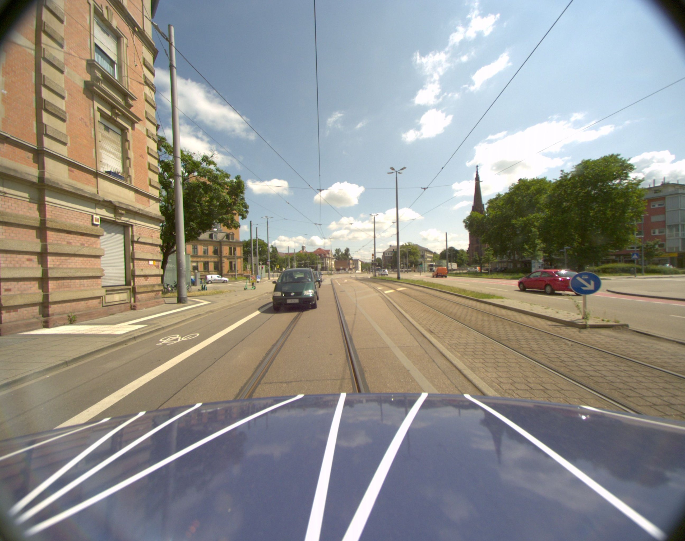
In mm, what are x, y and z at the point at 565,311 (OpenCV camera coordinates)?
(7739, 1339, 8395)

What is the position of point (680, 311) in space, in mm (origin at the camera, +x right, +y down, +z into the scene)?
(11575, 1319, 8264)

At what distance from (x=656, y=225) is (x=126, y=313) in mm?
85030

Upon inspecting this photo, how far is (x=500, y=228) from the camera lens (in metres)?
49.1

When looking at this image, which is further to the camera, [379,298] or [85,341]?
[379,298]

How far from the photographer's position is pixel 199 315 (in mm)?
9295

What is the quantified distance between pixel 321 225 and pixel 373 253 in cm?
2821

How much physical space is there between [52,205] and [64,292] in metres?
2.47

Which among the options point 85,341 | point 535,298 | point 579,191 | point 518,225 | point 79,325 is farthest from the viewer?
point 518,225

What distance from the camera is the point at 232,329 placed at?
23.8 ft

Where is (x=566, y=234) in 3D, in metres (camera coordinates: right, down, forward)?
(34.68, -5.99, 37.47)

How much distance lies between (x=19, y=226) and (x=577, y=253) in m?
57.4

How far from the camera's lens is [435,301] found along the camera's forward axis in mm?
11255

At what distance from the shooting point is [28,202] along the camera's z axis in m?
6.33

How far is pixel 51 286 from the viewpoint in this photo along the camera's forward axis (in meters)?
6.69

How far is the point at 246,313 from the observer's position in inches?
396

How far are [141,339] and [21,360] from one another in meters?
1.85

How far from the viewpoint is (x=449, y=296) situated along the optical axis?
13261 millimetres

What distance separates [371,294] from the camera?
50.0ft

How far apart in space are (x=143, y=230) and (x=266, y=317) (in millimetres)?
6500

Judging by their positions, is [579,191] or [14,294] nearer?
[14,294]

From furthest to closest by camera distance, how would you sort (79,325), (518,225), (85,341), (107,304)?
(518,225), (107,304), (79,325), (85,341)

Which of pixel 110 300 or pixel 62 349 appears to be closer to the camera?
pixel 62 349
